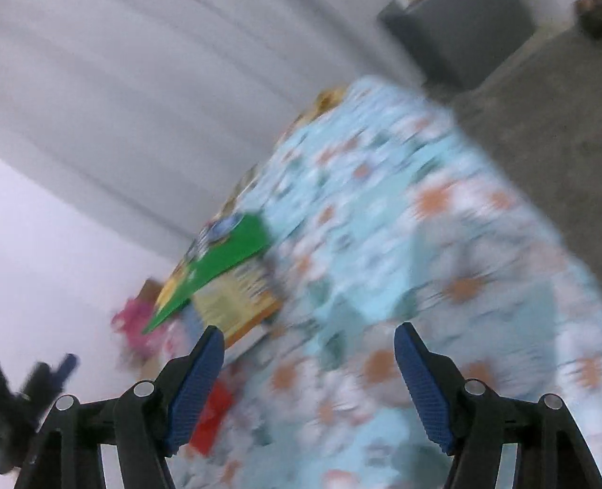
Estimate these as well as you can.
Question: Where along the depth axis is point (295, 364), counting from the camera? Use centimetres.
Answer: About 19.8cm.

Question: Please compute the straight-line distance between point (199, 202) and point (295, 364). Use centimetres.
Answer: Around 118.1cm, point to point.

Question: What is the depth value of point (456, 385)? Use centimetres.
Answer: Looks like 6.8cm.

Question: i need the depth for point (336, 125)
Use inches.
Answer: It's about 14.5in away.

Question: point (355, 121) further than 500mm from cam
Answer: no

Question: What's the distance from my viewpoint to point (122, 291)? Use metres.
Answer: I'd say 1.148m.

